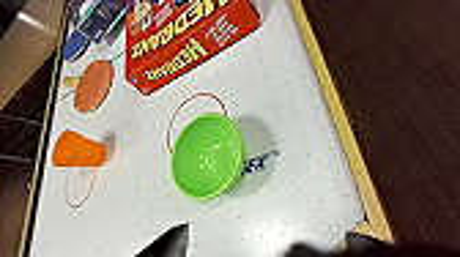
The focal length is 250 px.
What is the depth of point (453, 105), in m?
0.80
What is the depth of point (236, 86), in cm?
36.6
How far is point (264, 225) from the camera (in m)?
0.28
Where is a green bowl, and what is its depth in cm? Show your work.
Location: (206, 157)
Edges: (173, 155), (242, 155)
Size in pixels = 242 - 173 = 69 px
Real size ≈ 9.1 cm
Distance from the camera = focal length * real size / size in pixels = 250 * 9.1 / 69 = 33.0 cm
